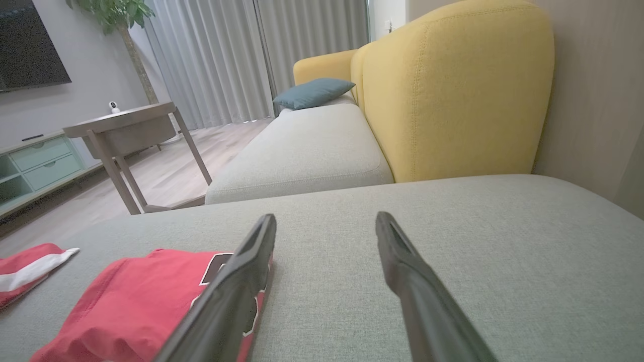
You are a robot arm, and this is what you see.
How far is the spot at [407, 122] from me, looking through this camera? 56.8 centimetres or so.
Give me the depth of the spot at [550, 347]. It's about 19.5 centimetres away.
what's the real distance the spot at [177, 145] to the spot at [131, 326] They're about 340.9 centimetres apart.
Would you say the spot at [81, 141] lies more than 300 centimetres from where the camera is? nope
